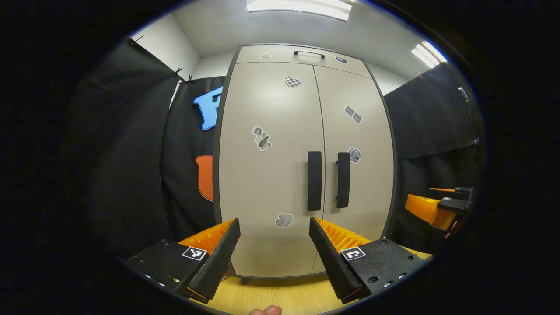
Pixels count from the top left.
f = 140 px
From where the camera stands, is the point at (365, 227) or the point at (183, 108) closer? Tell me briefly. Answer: The point at (365, 227) is closer.
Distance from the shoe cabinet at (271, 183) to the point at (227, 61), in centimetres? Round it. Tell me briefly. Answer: Around 107 cm, point to point.
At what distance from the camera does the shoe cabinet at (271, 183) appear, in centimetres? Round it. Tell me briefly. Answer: The shoe cabinet at (271, 183) sits about 30 cm away.
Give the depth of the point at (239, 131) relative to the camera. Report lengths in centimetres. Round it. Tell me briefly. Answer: That's 30 cm.
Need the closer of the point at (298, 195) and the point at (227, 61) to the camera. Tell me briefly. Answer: The point at (298, 195), I think.
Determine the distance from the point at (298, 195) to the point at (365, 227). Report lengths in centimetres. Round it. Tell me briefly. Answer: Looks like 24 cm.
